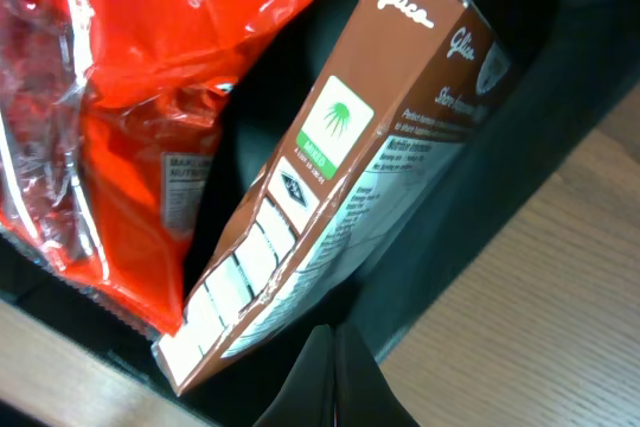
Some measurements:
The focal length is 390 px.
Q: How much space is there between your fingertips and the brown snack carton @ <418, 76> in mm? Digits only.
A: 69
Q: How much space is there between your fingertips and the snack bag @ <87, 128> in mm? Digits only.
A: 91
